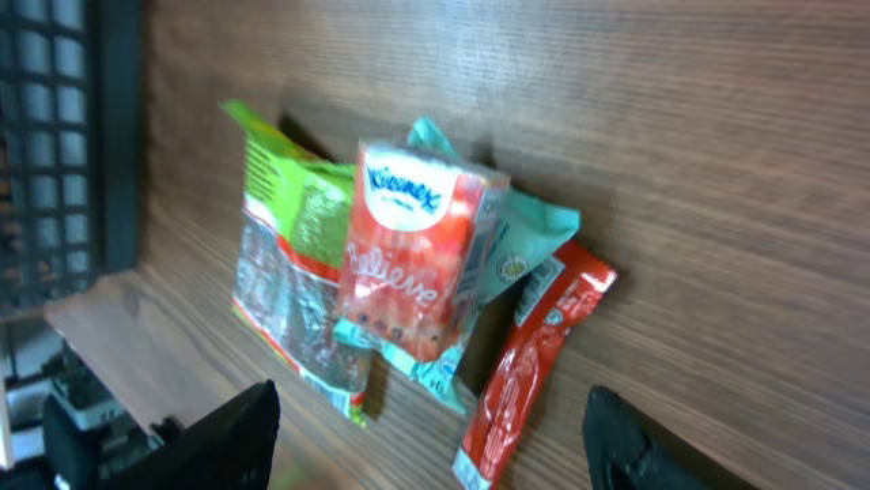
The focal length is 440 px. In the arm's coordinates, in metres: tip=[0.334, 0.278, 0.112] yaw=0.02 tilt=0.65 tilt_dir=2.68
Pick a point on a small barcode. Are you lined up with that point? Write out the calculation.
Small barcode: at (551, 267)
Spot straight below the gripper: (571, 300)
Offset right in the picture: about -0.010 m
Offset up in the picture: about 0.012 m
Picture right, in the arm's axes = (cos(yaw), sin(yaw)) = (cos(0.02), sin(0.02)) = (1.000, 0.020)
Picture up, in the arm's axes = (-sin(yaw), cos(yaw)) = (-0.020, 1.000)
Move = offset right * picture right + offset up * picture up = -0.010 * (1.000, 0.020) + 0.012 * (-0.020, 1.000) = (-0.010, 0.012) m
Goal = tip + move = (0.334, 0.278) + (-0.010, 0.012) = (0.324, 0.290) m
Length of the move = sqrt((-0.010)^2 + 0.012^2) = 0.016 m
Lined up (within 0.02 m)? 0.016 < 0.02, so yes
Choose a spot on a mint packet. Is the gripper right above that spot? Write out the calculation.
Mint packet: at (538, 225)
Spot straight below the gripper: (571, 300)
Offset right in the picture: about -0.011 m
Offset up in the picture: about 0.031 m
Picture right, in the arm's axes = (cos(yaw), sin(yaw)) = (cos(0.02), sin(0.02)) = (1.000, 0.020)
Picture up, in the arm's axes = (-sin(yaw), cos(yaw)) = (-0.020, 1.000)
Move = offset right * picture right + offset up * picture up = -0.011 * (1.000, 0.020) + 0.031 * (-0.020, 1.000) = (-0.012, 0.031) m
Goal = tip + move = (0.334, 0.278) + (-0.012, 0.031) = (0.322, 0.309) m
Length of the move = sqrt((-0.012)^2 + 0.031^2) = 0.033 m
Lined up (within 0.02 m)? 0.033 >= 0.02, so no
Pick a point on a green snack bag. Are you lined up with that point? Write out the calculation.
Green snack bag: at (297, 185)
Spot straight below the gripper: (571, 300)
Offset right in the picture: about -0.146 m
Offset up in the picture: about 0.045 m
Picture right, in the arm's axes = (cos(yaw), sin(yaw)) = (cos(0.02), sin(0.02)) = (1.000, 0.020)
Picture up, in the arm's axes = (-sin(yaw), cos(yaw)) = (-0.020, 1.000)
Move = offset right * picture right + offset up * picture up = -0.146 * (1.000, 0.020) + 0.045 * (-0.020, 1.000) = (-0.147, 0.042) m
Goal = tip + move = (0.334, 0.278) + (-0.147, 0.042) = (0.187, 0.320) m
Length of the move = sqrt((-0.147)^2 + 0.042^2) = 0.153 m
Lined up (within 0.02 m)? 0.153 >= 0.02, so no
